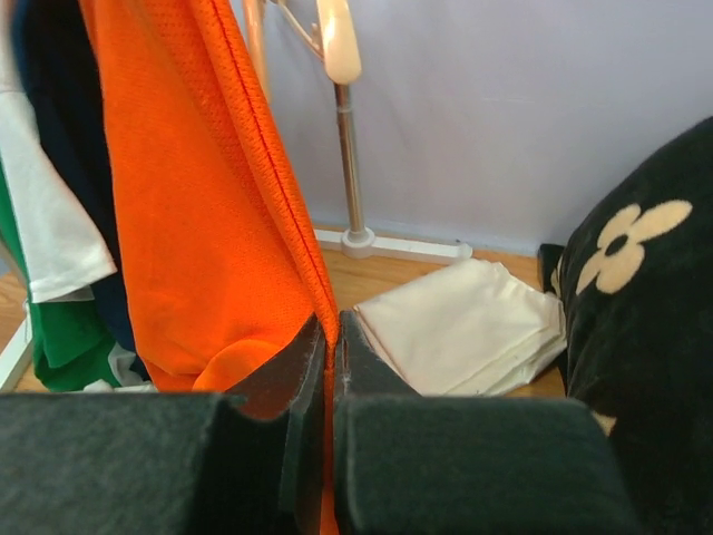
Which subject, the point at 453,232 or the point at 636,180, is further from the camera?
the point at 453,232

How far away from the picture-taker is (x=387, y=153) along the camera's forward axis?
72.5cm

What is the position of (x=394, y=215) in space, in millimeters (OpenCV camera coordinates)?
(76, -90, 795)

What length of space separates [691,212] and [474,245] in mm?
425

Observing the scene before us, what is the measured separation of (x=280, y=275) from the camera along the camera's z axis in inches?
6.30

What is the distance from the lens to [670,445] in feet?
0.75

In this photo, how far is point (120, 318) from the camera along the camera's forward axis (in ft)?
1.15

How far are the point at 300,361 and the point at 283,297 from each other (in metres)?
0.07

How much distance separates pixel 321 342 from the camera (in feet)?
0.38

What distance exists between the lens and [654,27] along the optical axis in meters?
0.51

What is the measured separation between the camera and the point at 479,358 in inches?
20.71

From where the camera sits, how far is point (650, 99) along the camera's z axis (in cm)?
54.9

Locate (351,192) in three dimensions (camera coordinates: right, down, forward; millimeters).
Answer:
(-3, -109, 655)

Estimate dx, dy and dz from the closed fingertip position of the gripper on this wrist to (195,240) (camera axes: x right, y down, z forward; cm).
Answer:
(-5.6, -2.9, 2.2)

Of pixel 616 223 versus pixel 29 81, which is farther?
pixel 616 223

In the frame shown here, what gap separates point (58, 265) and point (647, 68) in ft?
2.18

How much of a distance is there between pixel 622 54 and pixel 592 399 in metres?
0.45

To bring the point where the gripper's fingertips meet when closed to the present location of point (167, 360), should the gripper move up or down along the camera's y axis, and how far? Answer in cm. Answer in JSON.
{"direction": "down", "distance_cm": 2.4}

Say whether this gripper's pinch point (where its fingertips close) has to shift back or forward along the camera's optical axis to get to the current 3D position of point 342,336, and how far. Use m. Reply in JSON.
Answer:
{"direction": "back", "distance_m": 0.030}

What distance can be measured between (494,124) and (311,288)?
0.59m

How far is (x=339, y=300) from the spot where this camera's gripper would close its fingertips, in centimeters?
50.2

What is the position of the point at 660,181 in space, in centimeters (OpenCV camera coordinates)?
(28.6, -7.8, 40.0)

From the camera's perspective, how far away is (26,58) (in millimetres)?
278

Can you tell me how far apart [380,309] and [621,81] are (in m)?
0.43

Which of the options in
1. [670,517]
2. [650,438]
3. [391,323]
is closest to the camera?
[670,517]

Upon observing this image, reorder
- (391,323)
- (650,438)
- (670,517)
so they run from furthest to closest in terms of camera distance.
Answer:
1. (391,323)
2. (650,438)
3. (670,517)

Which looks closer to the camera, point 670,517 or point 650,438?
point 670,517
